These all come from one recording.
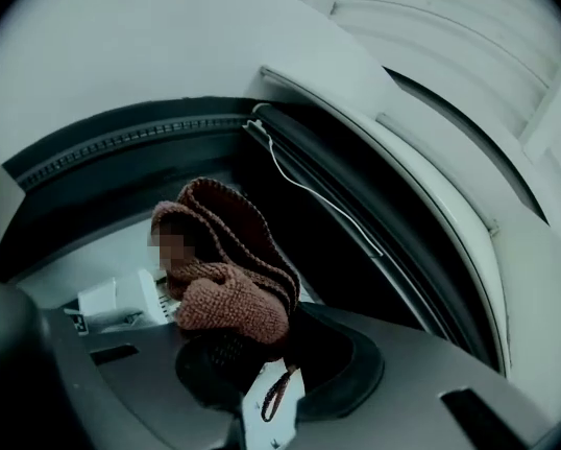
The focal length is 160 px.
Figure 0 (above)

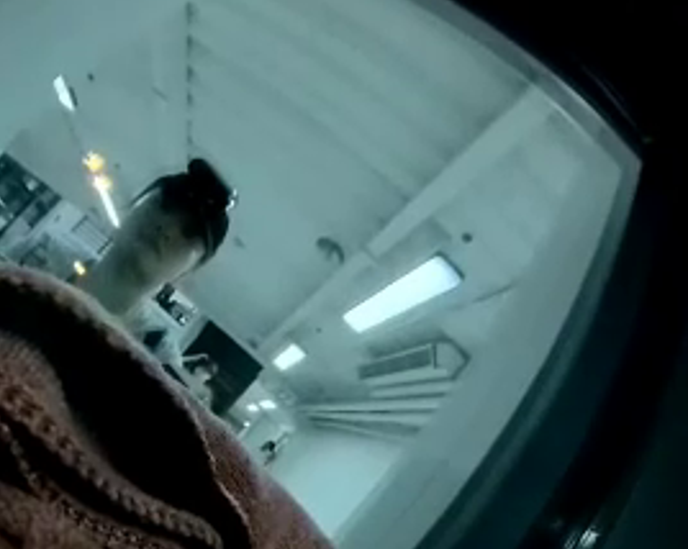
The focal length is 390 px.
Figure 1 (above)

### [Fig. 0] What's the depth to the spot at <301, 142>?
239 mm

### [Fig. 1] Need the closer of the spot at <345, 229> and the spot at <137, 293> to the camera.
The spot at <137, 293>

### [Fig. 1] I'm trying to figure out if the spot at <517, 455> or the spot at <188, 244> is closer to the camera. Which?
The spot at <517, 455>

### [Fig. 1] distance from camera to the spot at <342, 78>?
1948 mm

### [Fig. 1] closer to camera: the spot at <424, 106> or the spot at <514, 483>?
The spot at <514, 483>

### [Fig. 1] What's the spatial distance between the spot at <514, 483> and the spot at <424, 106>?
1823 mm

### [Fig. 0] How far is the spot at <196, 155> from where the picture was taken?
283 mm

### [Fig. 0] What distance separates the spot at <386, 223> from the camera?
170 mm

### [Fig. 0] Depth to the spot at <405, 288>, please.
143 mm

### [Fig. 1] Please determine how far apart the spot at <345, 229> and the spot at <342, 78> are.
980 mm

